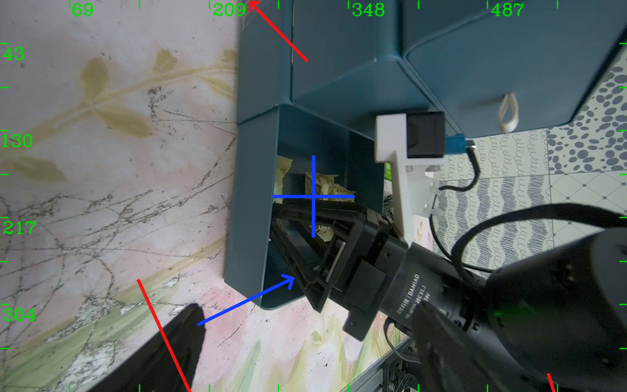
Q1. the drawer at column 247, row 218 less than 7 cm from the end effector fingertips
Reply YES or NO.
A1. NO

